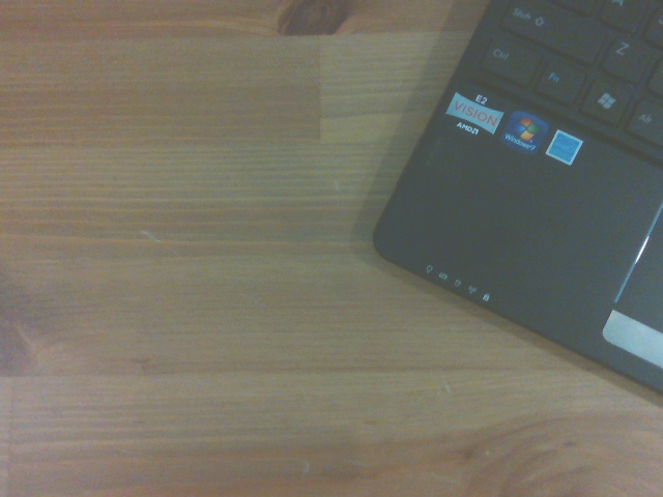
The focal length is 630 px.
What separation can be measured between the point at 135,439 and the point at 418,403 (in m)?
0.114

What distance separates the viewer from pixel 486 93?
0.261m

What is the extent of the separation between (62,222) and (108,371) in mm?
67

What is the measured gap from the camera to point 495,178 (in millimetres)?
256

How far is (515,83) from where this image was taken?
26.0 cm

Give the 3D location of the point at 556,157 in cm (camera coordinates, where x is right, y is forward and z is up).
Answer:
(9.3, 25.6, 4.0)

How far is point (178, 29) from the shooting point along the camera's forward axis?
0.918 ft

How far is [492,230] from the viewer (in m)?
0.253

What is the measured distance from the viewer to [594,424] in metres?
0.246

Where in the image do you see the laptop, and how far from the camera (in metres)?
(518, 228), 0.253 metres

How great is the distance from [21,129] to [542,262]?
0.747 feet

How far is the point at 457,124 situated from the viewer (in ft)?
0.856

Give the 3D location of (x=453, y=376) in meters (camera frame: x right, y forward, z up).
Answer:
(0.050, 0.251, -0.048)

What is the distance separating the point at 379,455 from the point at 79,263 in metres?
0.147

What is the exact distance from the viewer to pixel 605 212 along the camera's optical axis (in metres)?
0.252
